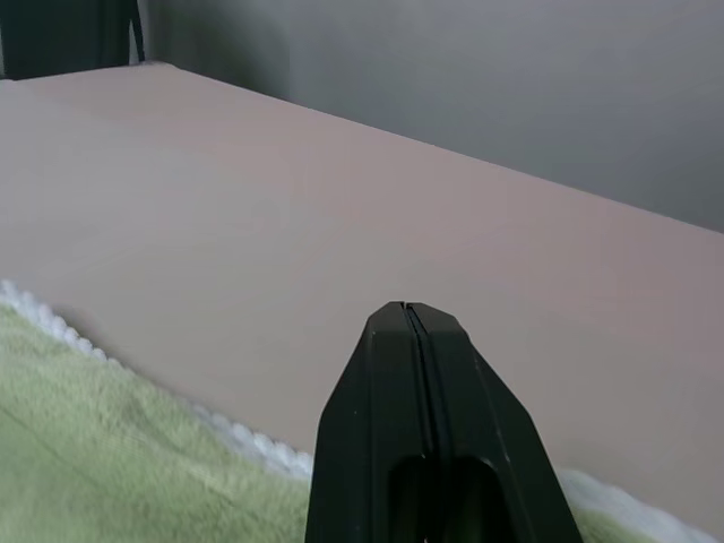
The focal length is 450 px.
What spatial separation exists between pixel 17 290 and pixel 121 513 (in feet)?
0.483

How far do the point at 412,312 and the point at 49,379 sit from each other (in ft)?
0.466

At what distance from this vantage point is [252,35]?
2.832ft

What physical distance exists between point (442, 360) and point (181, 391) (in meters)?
0.122

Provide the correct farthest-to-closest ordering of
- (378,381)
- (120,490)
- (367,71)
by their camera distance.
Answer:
(367,71), (120,490), (378,381)

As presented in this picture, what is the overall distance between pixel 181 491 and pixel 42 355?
9.2cm

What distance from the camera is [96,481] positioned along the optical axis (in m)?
0.125

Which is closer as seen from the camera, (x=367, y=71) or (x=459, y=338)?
(x=459, y=338)

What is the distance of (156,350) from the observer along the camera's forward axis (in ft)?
0.603

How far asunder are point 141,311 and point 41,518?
10.2 centimetres

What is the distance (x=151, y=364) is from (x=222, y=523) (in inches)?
3.22

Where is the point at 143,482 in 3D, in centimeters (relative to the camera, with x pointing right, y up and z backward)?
(-5.9, -5.9, -12.3)

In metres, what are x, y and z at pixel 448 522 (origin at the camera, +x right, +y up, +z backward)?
(0.013, -0.035, -0.061)

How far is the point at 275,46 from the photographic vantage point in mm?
861

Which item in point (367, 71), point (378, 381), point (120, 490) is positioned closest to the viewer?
point (378, 381)

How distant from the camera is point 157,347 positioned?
0.185 metres

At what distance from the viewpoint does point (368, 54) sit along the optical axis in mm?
830

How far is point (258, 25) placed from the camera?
0.856 m

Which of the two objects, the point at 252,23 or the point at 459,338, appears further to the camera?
the point at 252,23

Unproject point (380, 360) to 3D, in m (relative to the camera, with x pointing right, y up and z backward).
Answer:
(0.004, -0.014, -0.070)

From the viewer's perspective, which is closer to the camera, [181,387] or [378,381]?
[378,381]

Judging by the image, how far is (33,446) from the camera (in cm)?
13.5

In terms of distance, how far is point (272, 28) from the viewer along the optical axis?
0.853 metres
